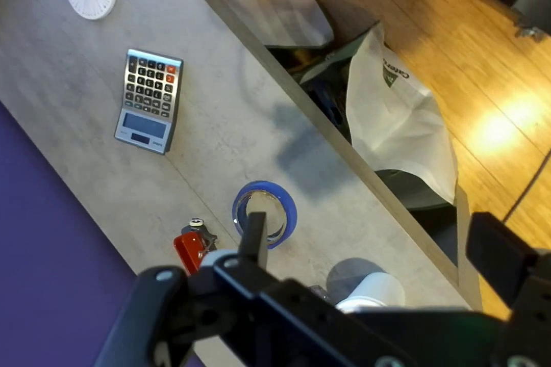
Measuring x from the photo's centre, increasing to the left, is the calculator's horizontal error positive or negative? Positive.
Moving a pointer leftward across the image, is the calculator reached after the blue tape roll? Yes.
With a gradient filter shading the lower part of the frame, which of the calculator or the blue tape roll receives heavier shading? The blue tape roll.
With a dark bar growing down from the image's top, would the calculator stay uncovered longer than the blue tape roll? No.
